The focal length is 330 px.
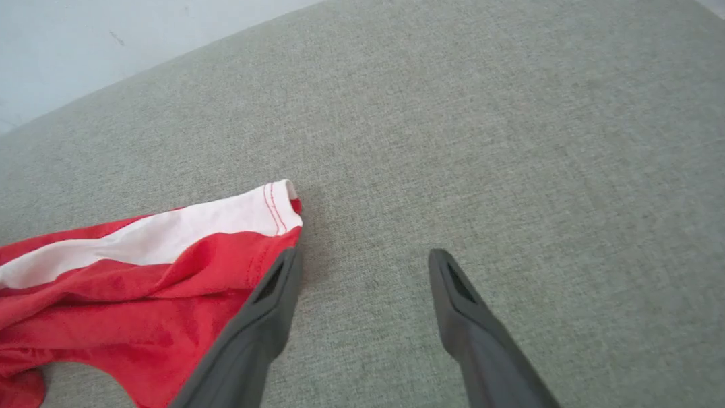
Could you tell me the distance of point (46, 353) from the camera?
16.8cm

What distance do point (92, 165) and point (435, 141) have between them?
267 millimetres

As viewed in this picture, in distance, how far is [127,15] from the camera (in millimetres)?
426

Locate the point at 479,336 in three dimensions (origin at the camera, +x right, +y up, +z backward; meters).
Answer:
(0.026, -0.030, -0.073)

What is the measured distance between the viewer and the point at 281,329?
84 mm

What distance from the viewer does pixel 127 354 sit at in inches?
6.48

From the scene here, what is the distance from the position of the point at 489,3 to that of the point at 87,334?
0.34 m

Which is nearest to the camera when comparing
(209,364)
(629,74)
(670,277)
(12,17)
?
(209,364)

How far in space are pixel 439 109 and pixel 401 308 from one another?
125 millimetres

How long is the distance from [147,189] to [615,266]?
27.8cm

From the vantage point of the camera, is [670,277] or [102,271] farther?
[102,271]

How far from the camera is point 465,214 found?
6.75 inches

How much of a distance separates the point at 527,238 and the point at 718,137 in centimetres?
12.2

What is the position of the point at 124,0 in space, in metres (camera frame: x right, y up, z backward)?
(-0.297, 0.254, -0.411)

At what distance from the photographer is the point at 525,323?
0.14m

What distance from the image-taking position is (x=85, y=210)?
0.23 meters

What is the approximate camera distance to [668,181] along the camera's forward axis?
16.0 centimetres

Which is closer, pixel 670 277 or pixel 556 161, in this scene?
pixel 670 277

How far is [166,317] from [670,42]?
0.34 metres

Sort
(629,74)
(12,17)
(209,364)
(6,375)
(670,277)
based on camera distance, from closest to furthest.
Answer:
(209,364) → (670,277) → (6,375) → (629,74) → (12,17)

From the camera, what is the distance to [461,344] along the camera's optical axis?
0.08 m

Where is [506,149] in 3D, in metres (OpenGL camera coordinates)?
(0.080, 0.030, -0.186)

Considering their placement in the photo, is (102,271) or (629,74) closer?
(102,271)
